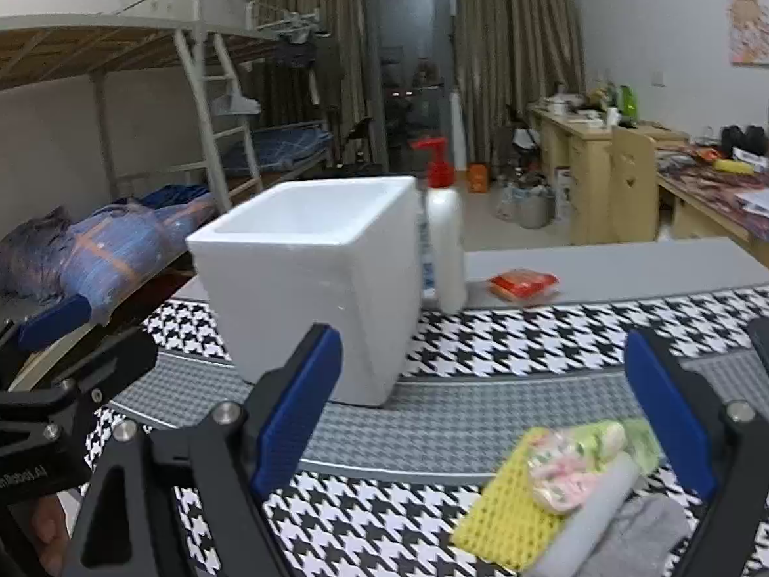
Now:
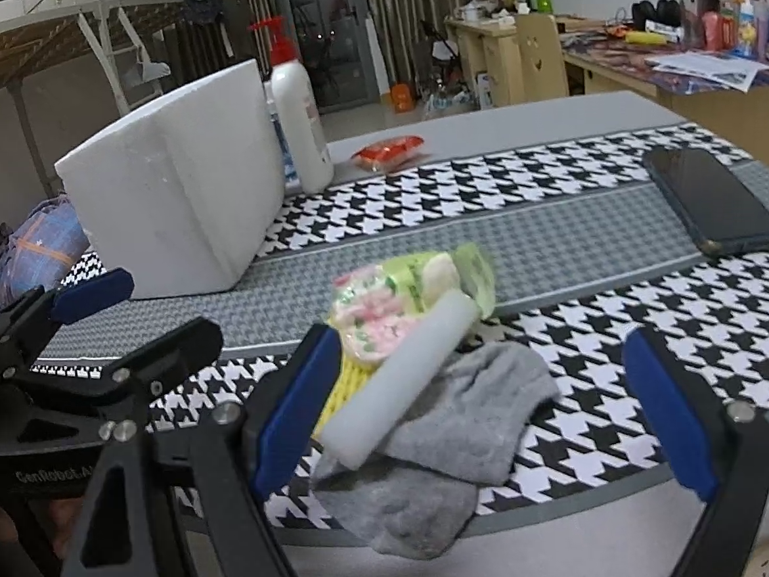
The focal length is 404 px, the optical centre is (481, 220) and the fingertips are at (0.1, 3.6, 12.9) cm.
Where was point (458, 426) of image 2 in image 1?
[626, 557]
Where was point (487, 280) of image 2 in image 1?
[651, 448]
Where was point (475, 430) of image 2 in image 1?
[637, 559]
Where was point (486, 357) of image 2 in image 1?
[642, 506]
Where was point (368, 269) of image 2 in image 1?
[560, 435]
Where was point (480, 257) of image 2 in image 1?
[648, 431]
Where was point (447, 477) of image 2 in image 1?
out of view
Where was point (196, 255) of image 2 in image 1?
[356, 375]
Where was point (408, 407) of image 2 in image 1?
[595, 546]
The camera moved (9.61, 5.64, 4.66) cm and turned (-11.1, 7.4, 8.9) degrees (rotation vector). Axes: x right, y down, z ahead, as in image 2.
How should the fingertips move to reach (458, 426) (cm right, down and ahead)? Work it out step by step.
Match in image 1: (626, 557)
Lens distortion: too large to triangulate
Estimated depth ~ 15.7 cm
Right of the camera ~ -1.0 cm
Down from the camera ~ 8.8 cm
From the fingertips = (right, down, depth) - fingertips = (-1.0, 8.8, 15.7) - (0.1, 3.6, 12.9) = (-1.1, 5.2, 2.8) cm
Would the fingertips close on that exact spot? no
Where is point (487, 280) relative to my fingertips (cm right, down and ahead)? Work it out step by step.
Match in image 1: (651, 448)
Lens distortion: too large to triangulate
Estimated depth ~ 20.2 cm
Right of the camera = (x - centre x) * depth / focal length = (487 - 481) * 20.2 / 404 = 0.3 cm
Down from the camera = (y - centre y) * depth / focal length = (280 - 220) * 20.2 / 404 = 3.0 cm
From the fingertips = (right, down, depth) - fingertips = (0.3, 3.0, 20.2) - (0.1, 3.6, 12.9) = (0.2, -0.6, 7.3) cm
Would the fingertips close on that exact spot? no
